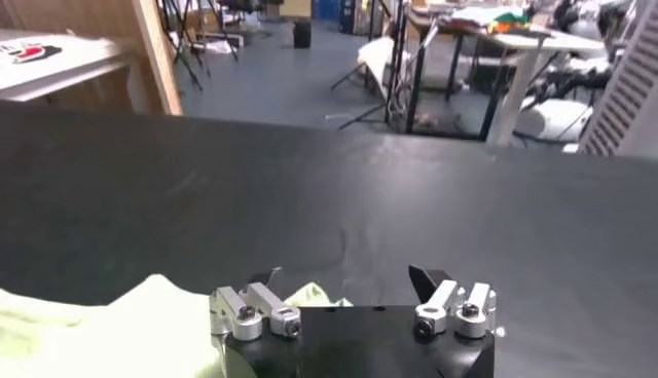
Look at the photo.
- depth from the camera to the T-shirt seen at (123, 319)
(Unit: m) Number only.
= 0.225
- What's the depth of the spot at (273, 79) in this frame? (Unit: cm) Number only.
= 349.1
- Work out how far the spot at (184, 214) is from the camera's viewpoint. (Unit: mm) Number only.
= 333
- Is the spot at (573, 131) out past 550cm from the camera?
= no
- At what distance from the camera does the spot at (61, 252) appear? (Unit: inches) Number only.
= 11.2
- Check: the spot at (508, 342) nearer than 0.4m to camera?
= yes
